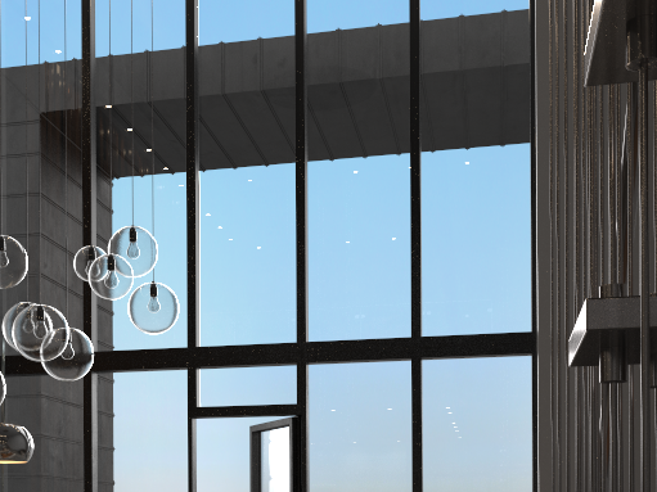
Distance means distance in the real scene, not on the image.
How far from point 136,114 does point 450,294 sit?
9.47 ft

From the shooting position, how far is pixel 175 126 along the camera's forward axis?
365 inches

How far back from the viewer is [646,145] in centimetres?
96

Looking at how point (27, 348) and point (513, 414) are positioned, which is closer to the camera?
point (27, 348)

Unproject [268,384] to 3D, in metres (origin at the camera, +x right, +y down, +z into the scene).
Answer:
(-0.45, 1.04, 8.67)

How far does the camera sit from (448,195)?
347 inches

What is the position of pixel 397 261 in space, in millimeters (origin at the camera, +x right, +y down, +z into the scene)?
(515, 126, 8742)

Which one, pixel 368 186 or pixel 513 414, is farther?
pixel 368 186

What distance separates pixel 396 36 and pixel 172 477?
146 inches

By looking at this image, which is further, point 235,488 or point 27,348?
point 235,488

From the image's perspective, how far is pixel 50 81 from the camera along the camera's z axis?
9516 millimetres

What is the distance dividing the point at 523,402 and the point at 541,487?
0.70 m

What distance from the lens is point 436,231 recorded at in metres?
8.75

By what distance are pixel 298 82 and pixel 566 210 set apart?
23.8 feet

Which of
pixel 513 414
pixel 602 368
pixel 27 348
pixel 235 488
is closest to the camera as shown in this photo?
pixel 602 368

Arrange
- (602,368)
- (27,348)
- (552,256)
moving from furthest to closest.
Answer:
(27,348), (552,256), (602,368)

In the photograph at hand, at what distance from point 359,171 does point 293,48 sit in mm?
1103

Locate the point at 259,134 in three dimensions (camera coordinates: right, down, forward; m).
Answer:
(-0.55, -0.84, 9.14)

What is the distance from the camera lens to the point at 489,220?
28.6 feet

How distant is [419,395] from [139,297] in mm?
3681

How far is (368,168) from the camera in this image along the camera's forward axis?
29.4 feet

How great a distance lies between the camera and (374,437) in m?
8.45

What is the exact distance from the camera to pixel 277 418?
2634 centimetres
